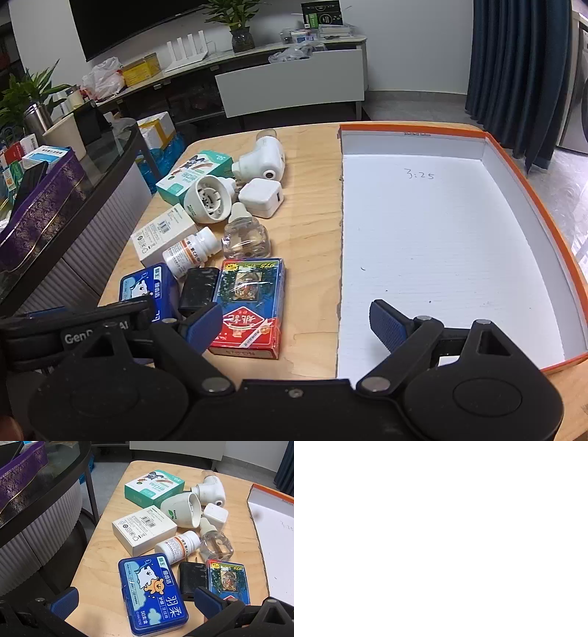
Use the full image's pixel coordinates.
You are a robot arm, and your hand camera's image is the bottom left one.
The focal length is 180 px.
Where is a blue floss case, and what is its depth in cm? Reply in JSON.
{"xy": [152, 597], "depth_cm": 17.4}
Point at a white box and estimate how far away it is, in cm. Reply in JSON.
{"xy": [143, 530], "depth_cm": 24.6}
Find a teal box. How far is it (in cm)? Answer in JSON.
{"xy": [155, 488], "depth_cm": 30.7}
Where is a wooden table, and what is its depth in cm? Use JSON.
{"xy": [99, 556], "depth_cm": 24.9}
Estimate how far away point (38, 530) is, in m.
0.35
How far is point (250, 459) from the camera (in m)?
1.30
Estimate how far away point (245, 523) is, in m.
0.30
